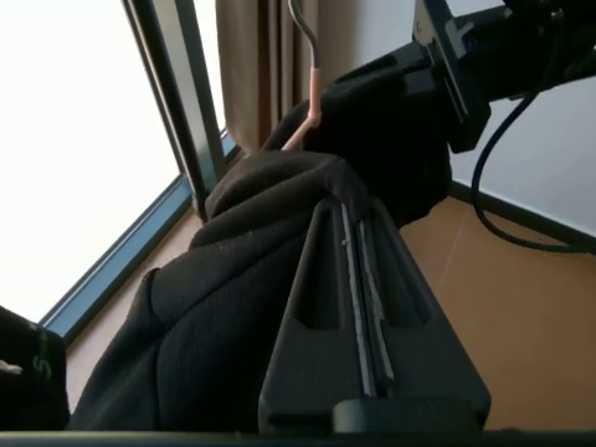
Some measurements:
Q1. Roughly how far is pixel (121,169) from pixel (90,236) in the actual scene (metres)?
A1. 0.24 meters

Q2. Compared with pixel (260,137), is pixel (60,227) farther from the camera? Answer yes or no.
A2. No

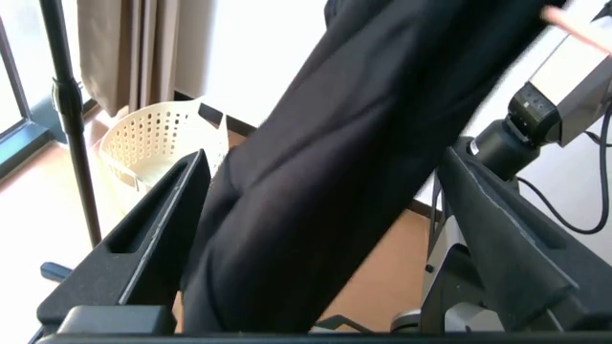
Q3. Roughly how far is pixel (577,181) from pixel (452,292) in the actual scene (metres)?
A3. 1.32 meters

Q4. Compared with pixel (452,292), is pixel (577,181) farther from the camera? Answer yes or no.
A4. Yes

